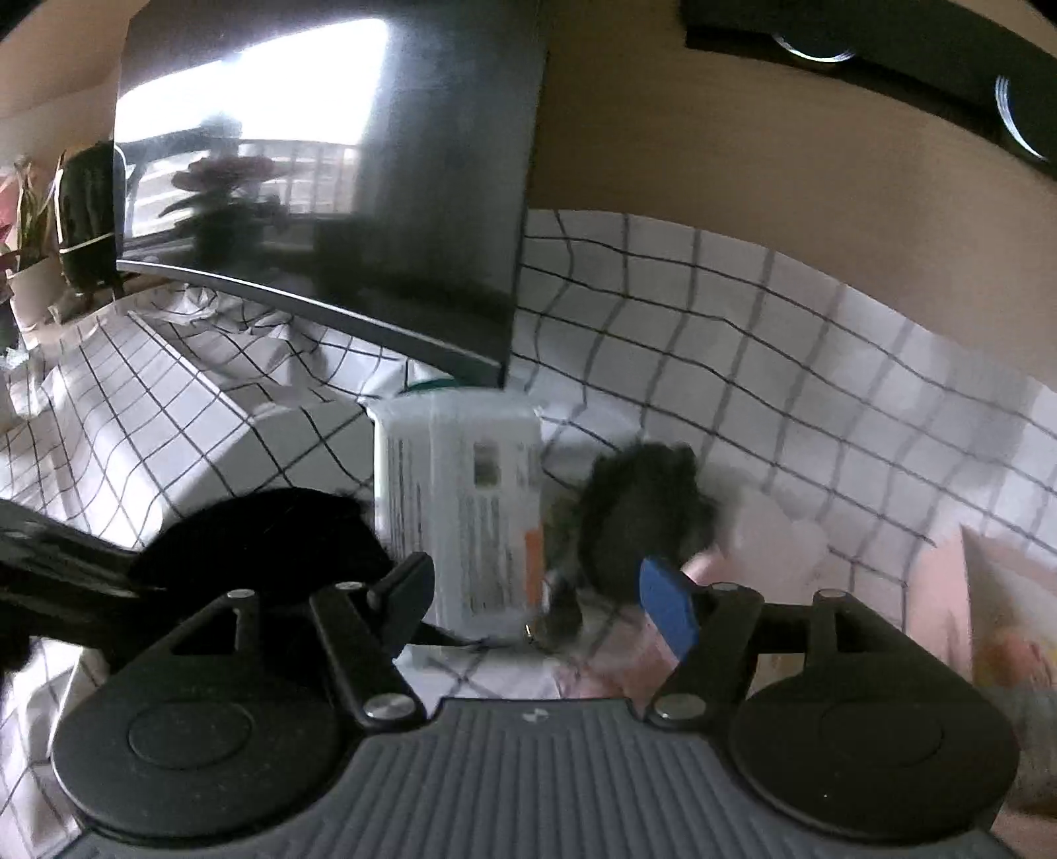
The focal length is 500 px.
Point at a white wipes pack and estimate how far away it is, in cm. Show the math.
Pixel: (463, 516)
Opposite edges: (454, 389), (467, 636)
Span in the image = sqrt((467 - 454)^2 + (636 - 389)^2) = 247 px
True span: about 11.7 cm
Depth = focal length * true span / span in the image = 500 * 11.7 / 247 = 23.7 cm
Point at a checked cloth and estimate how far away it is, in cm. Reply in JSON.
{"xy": [760, 371], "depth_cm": 32.4}
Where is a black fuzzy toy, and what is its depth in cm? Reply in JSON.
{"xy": [648, 509], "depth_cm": 24.6}
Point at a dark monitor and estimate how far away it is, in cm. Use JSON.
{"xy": [331, 186], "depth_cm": 28.5}
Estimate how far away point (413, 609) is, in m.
0.109
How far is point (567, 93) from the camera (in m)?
0.305
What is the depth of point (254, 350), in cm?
40.0
